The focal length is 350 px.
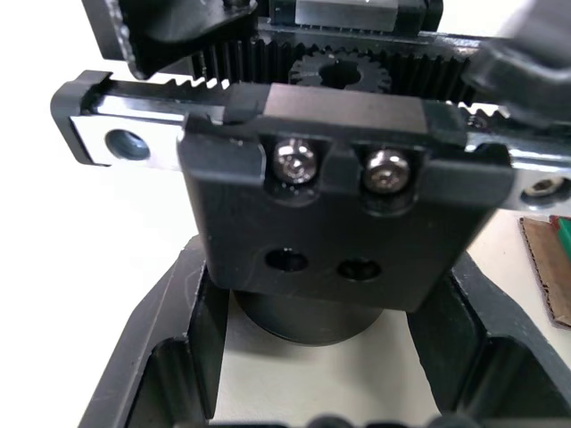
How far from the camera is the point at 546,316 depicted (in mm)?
99

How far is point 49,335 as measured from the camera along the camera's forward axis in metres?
0.087

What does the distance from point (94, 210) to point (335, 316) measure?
83mm

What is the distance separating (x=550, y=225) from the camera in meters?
0.115

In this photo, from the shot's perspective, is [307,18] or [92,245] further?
[92,245]

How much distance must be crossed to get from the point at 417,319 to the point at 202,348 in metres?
0.047

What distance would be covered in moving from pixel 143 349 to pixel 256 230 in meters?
0.028

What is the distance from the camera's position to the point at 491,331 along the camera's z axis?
2.24 inches

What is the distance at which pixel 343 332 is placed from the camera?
0.088 meters

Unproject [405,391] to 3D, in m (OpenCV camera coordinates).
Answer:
(0.030, 0.043, 0.083)

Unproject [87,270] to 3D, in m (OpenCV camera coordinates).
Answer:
(-0.055, 0.016, 0.099)

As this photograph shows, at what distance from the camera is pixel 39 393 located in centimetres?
7.9

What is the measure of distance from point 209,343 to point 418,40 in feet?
0.228

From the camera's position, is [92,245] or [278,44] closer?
[278,44]

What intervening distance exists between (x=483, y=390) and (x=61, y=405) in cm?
8.8

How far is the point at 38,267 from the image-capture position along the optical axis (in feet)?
0.324

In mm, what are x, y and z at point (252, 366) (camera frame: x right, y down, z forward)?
(-7, 38, 87)

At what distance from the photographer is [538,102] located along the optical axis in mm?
51

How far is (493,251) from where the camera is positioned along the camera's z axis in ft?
0.370

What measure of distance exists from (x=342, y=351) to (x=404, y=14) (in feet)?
0.253

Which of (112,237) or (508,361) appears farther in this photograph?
(112,237)
